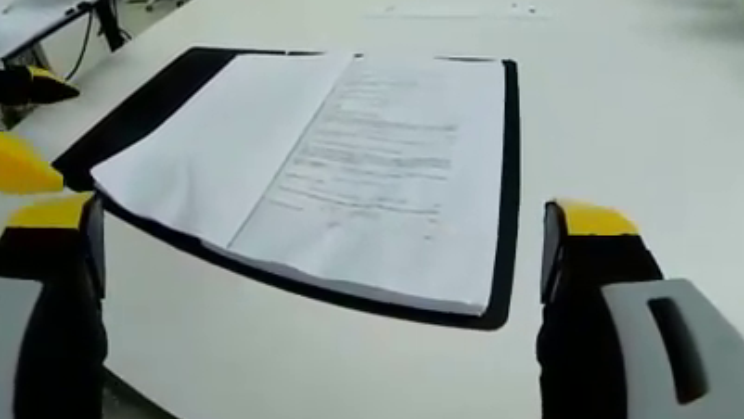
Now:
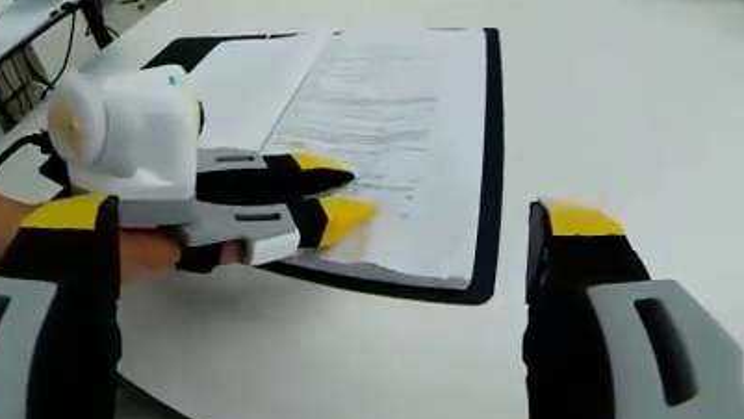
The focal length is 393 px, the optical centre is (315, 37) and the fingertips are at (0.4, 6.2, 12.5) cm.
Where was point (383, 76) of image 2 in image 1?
[404, 102]
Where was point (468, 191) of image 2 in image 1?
[486, 220]
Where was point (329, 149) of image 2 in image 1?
[350, 170]
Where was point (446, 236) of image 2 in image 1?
[463, 262]
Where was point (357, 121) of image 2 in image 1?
[378, 144]
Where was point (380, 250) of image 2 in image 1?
[400, 273]
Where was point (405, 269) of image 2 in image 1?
[423, 293]
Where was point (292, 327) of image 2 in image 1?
[304, 343]
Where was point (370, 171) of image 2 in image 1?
[392, 195]
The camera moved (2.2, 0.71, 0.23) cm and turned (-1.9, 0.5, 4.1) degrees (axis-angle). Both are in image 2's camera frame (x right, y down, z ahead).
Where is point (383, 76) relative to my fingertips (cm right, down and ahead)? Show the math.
Match in image 1: (404, 102)
Lens distortion: too large to triangulate
Depth by eye ≈ 37.7 cm
Right of the camera = (x − centre x) × depth ÷ focal length = (383 − 315) × 37.7 ÷ 393 = 6.5 cm
Down from the camera = (y − centre y) × depth ÷ focal length = (76 − 37) × 37.7 ÷ 393 = 3.7 cm
From the fingertips = (right, down, depth) − fingertips = (6.5, 3.7, 37.7) − (0.4, 6.2, 12.5) = (6.1, -2.5, 25.2) cm
Between the fingers? no
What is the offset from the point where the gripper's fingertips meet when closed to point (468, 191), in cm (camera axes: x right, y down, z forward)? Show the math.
Match in image 1: (486, 220)
Lens distortion: too large to triangulate
Depth by eye ≈ 23.5 cm
Right of the camera ≈ 10.3 cm
Down from the camera ≈ 10.4 cm
From the fingertips = (right, down, depth) − fingertips = (10.3, 10.4, 23.5) − (0.4, 6.2, 12.5) = (9.9, 4.2, 11.0) cm
Between the fingers? no
